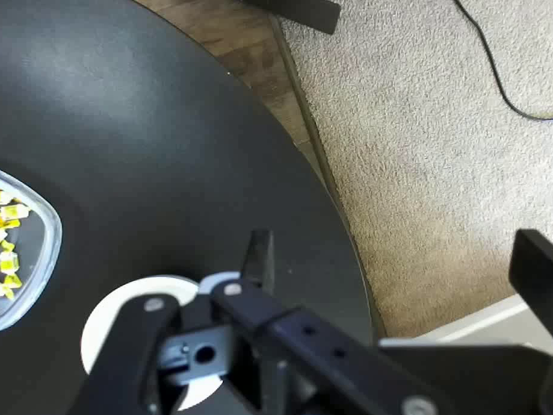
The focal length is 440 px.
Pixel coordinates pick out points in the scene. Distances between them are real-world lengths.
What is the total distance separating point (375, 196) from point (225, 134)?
2.983 ft

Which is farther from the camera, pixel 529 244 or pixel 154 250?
pixel 154 250

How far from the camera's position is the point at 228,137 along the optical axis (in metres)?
0.535

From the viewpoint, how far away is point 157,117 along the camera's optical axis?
1.715 ft

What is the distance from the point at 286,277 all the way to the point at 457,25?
1044 millimetres

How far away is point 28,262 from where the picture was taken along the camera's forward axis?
0.537 m

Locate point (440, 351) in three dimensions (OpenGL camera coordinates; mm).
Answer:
(35, -31, -93)

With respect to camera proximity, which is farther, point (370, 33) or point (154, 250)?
point (370, 33)

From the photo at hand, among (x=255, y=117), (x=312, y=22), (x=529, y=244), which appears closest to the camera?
(x=529, y=244)

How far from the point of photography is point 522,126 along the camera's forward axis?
133.3 centimetres

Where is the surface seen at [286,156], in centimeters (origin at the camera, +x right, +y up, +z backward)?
(1.3, 6.3, -54.6)

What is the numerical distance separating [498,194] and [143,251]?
3.999ft

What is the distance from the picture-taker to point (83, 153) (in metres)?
0.523

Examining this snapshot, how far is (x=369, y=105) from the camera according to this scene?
50.74 inches

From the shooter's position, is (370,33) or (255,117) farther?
(370,33)

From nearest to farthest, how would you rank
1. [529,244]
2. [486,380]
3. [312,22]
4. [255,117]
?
[486,380]
[529,244]
[255,117]
[312,22]

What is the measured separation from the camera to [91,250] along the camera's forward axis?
0.547 metres

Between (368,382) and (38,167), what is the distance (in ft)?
1.753

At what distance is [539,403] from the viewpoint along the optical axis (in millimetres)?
70

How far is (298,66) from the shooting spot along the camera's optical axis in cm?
124.7

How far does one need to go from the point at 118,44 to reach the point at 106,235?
0.218 meters

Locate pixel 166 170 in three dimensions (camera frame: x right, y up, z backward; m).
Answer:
(-0.129, 0.044, -0.537)

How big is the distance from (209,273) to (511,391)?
507mm
